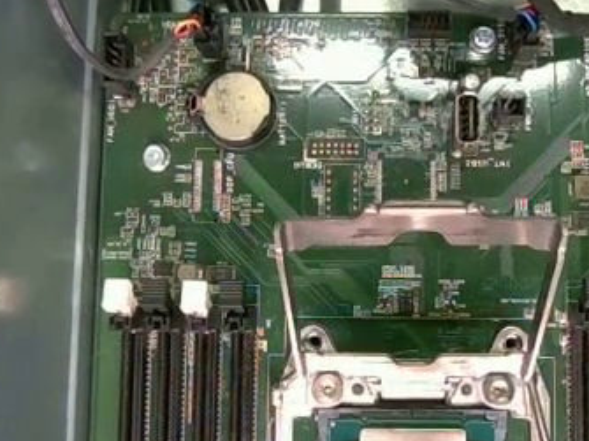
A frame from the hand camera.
The camera depth at the spot at pixel (354, 27) is 0.205 m.
The camera depth at the spot at pixel (138, 371) is 0.197 m.
The camera depth at the spot at pixel (55, 64) is 0.190 m.
